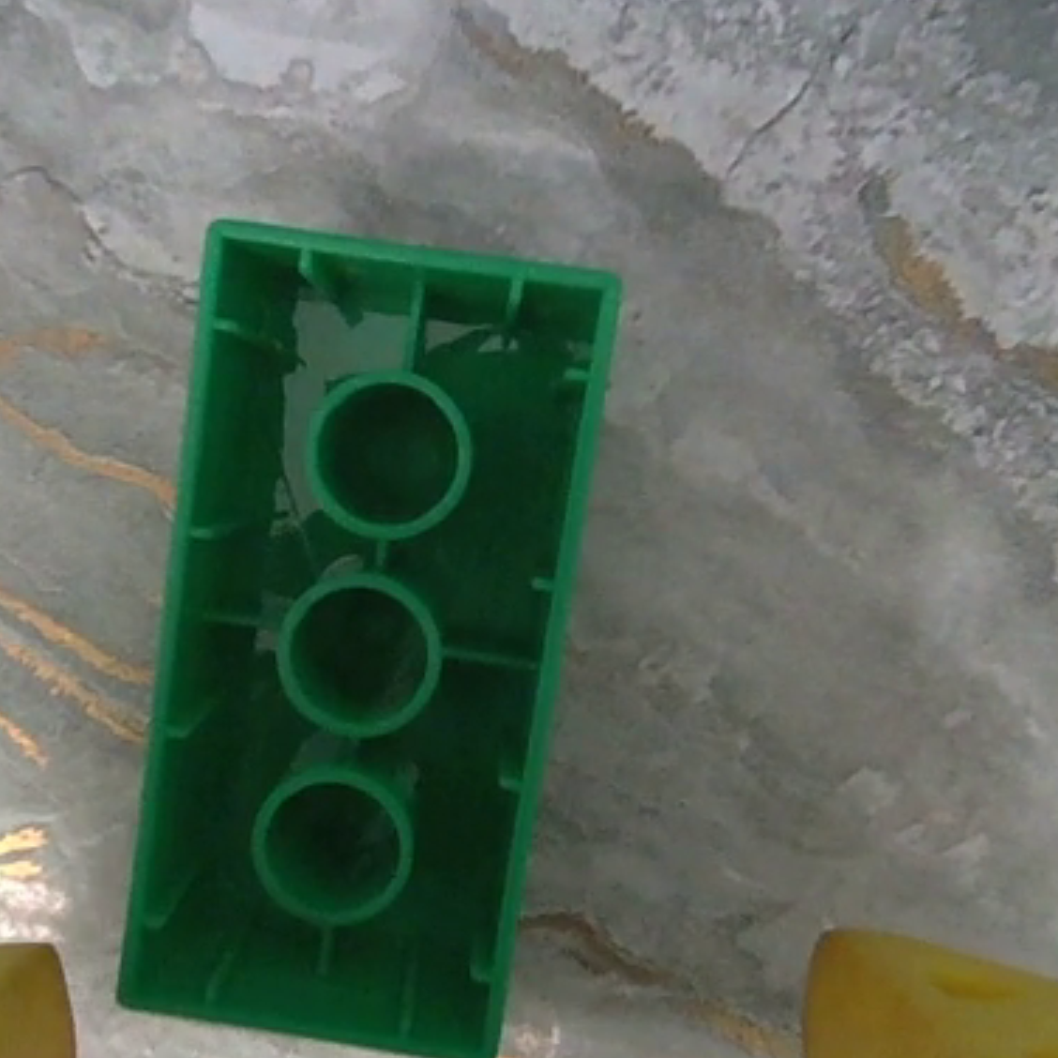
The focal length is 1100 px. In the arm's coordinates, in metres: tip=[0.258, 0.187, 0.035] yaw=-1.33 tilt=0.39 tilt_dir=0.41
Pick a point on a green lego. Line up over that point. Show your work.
Green lego: at (389, 583)
Spot straight below the gripper: (441, 994)
Error right in the image ≈ -0.004 m
Error up in the image ≈ 0.035 m
Image right, in the arm's axes = (cos(yaw), sin(yaw)) = (cos(-1.33), sin(-1.33)) = (0.238, -0.971)
Image up, in the arm's axes = (-sin(yaw), cos(yaw)) = (0.971, 0.238)
Move = error right × image right + error up × image up = -0.004 × (0.238, -0.971) + 0.035 × (0.971, 0.238) = (0.033, 0.012) m
Target = tip + move = (0.258, 0.187) + (0.033, 0.012) = (0.291, 0.199) m
Distance to move = √(0.033² + 0.012²) = 0.035 m
Lined up to begin with (within 0.02 m)? 0.035 ≥ 0.02, so no
